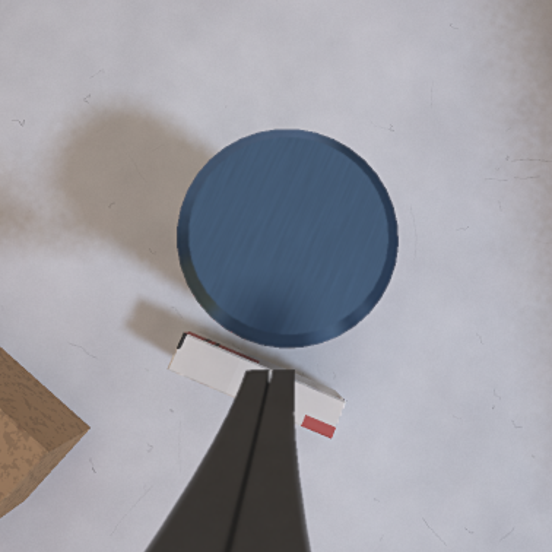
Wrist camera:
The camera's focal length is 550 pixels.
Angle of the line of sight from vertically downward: 5°
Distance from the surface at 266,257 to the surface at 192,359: 4 inches
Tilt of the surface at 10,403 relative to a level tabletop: 90°
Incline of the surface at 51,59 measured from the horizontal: 0°
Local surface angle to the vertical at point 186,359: 90°
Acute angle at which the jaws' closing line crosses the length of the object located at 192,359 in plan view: 23°
